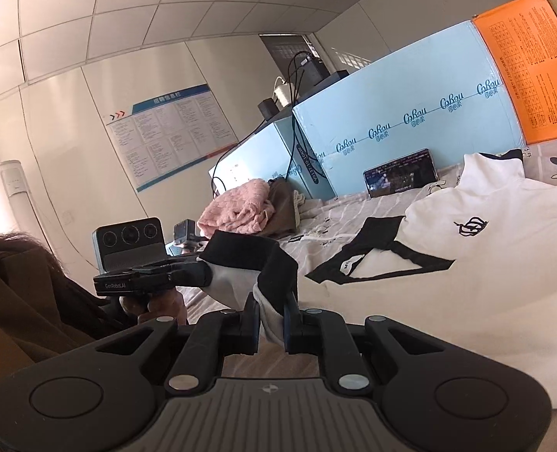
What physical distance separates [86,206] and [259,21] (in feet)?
9.886

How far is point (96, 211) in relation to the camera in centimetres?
198.8

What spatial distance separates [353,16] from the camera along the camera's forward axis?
3518mm

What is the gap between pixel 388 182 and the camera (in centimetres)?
59.7

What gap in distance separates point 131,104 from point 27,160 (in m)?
1.101

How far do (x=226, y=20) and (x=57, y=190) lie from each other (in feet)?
8.395

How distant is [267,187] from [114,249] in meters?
0.501

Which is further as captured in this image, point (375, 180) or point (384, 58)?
point (375, 180)

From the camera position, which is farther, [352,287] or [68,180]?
[68,180]

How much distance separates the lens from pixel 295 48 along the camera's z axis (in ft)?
12.663

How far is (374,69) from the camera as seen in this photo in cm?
52.2

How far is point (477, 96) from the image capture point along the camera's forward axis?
1.399 ft

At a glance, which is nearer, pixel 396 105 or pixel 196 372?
pixel 196 372

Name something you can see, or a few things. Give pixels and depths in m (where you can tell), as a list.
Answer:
- white shirt (490, 266): 0.208 m
- bed (339, 215)
- black-cuffed white sleeve (267, 281)

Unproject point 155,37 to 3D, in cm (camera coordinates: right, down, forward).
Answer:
(-123.7, -194.8, 230.7)

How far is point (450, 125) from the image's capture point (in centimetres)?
48.5

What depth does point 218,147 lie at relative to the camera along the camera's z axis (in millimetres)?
2803

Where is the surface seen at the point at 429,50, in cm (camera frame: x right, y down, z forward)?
(30.3, -34.8, 43.7)
